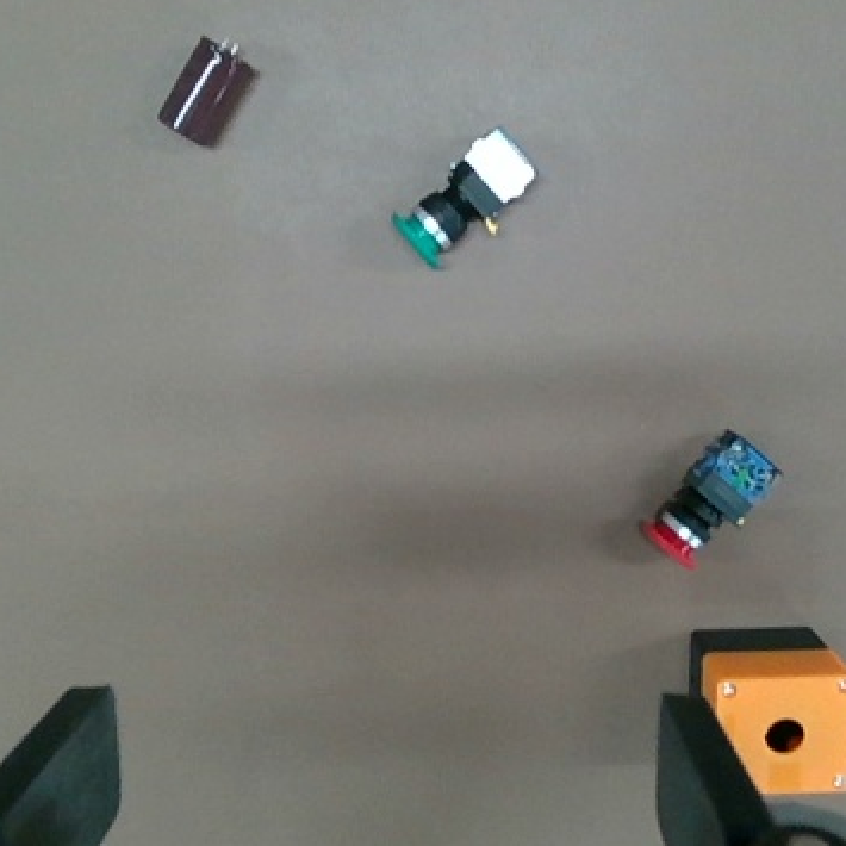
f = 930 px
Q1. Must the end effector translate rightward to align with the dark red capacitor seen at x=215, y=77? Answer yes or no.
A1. No.

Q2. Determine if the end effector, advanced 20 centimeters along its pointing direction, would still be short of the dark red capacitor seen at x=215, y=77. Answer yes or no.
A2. Yes.

